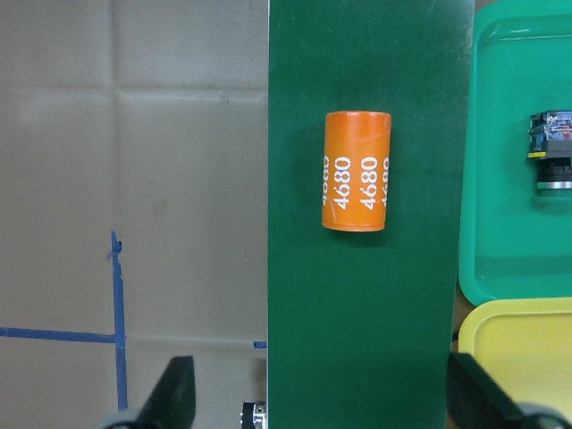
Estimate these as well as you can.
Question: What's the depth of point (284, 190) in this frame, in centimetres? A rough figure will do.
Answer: 32 centimetres

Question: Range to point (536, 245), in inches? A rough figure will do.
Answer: 15 inches

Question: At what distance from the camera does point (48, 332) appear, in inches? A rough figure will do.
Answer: 17 inches

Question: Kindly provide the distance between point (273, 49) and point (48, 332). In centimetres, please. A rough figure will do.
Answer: 36 centimetres

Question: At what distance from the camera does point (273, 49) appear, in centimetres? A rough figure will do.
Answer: 30 centimetres

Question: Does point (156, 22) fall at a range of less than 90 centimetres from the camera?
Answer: yes

